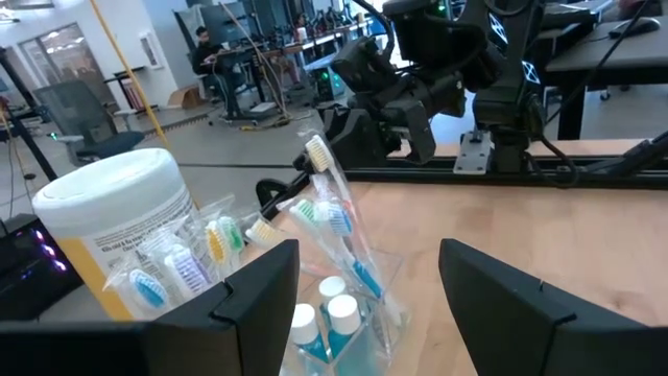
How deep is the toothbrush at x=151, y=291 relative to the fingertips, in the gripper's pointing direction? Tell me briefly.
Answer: Approx. 7.9 cm.
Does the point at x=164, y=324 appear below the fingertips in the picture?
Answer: Yes.
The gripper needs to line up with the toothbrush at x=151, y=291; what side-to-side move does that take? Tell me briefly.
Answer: I'd say 12.6 cm left.
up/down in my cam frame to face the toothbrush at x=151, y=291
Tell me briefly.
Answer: Down.
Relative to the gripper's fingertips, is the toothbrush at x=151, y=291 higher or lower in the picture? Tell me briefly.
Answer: In the picture, the toothbrush at x=151, y=291 appears lower than the gripper's fingertips.
